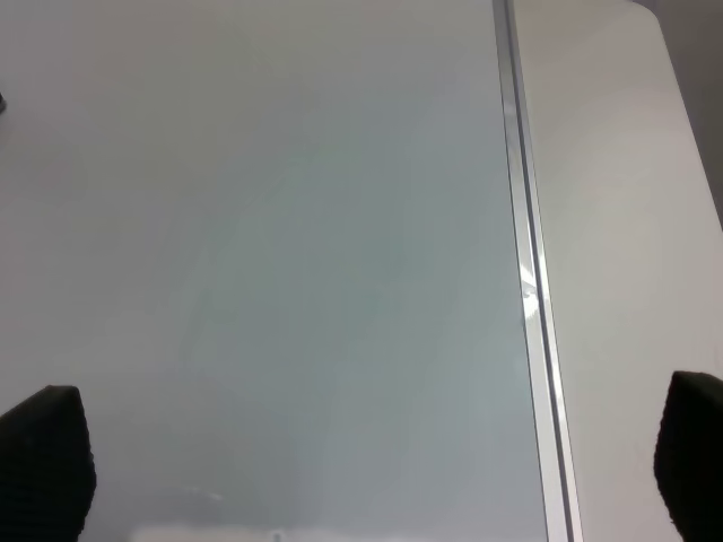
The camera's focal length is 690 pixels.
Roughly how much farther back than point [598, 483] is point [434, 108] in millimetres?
around 139 millimeters
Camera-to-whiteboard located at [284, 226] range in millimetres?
around 453 millimeters
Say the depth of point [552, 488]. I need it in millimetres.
around 382 millimeters
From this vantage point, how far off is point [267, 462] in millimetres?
around 372 millimeters
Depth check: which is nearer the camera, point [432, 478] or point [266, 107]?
point [432, 478]
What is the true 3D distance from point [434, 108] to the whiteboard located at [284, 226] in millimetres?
around 157 millimeters
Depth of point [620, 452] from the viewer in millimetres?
around 393 millimeters
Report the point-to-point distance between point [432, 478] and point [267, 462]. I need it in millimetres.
around 90 millimeters
